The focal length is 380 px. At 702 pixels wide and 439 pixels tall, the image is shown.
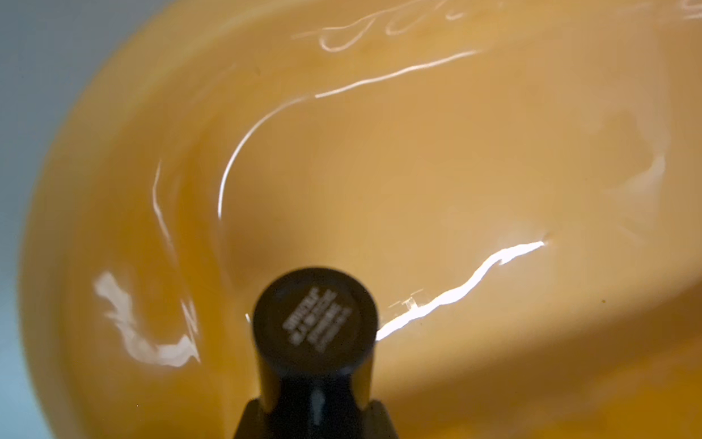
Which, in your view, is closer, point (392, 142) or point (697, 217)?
point (392, 142)

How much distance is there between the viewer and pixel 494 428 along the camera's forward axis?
15.7cm

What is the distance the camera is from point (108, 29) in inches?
3.68

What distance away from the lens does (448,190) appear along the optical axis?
0.12m

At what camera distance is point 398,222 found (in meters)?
0.12

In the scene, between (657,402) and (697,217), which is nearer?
(697,217)

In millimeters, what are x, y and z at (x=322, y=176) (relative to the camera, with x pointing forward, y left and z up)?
(112, 9, 12)

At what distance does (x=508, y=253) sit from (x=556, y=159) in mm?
32

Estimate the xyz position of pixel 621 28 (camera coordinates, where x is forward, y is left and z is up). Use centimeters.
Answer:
(11.0, -7.7, 5.1)

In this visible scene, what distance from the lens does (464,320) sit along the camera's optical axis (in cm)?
13.5

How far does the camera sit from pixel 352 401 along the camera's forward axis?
0.209ft

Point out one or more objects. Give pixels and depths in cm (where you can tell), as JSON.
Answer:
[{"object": "storage box", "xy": [507, 150], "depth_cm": 11.7}, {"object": "black lipstick", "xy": [314, 321]}]

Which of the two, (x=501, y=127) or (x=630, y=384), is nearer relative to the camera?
(x=501, y=127)

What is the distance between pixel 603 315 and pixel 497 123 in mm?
83

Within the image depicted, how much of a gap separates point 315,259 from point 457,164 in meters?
0.05

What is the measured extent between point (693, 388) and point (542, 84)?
0.448 feet

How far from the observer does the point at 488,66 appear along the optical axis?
0.351 feet

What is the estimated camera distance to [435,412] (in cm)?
14.8
